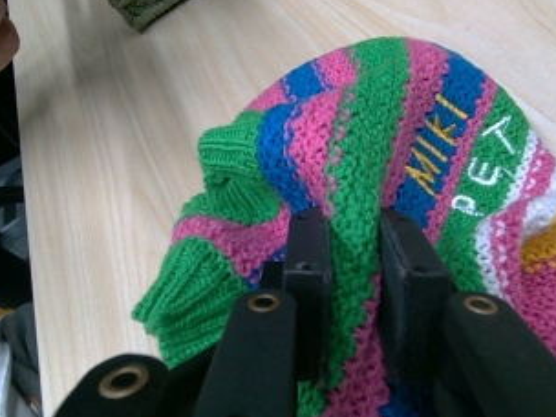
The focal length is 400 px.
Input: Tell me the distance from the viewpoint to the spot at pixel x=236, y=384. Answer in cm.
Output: 5.1 centimeters
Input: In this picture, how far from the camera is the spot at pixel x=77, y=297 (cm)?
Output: 19.3 centimeters
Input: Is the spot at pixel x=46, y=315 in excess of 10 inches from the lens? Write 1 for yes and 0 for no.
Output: 0
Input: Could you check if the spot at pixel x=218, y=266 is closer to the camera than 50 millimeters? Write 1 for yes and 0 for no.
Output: 0
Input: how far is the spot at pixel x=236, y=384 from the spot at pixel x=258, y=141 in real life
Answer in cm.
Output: 7.7 centimeters
